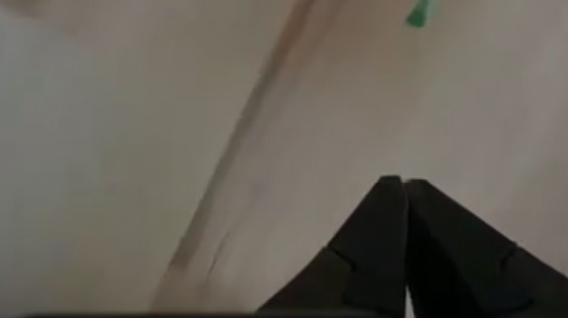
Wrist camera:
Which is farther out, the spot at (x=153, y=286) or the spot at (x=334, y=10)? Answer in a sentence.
That's the spot at (x=153, y=286).

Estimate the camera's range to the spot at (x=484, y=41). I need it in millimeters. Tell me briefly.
Somewhere near 162 millimeters.

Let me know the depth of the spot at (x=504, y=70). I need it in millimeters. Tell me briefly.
Somewhere near 166 millimeters.

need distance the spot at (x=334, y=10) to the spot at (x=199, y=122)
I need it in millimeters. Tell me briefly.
54 millimeters or so.

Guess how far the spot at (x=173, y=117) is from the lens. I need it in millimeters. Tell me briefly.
Around 172 millimeters.

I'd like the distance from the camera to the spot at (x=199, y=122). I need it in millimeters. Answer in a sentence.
It's about 172 millimeters away.

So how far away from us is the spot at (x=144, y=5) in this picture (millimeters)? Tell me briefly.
158 millimeters from the camera.

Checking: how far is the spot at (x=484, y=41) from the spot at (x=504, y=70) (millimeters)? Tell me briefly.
Approximately 12 millimeters.

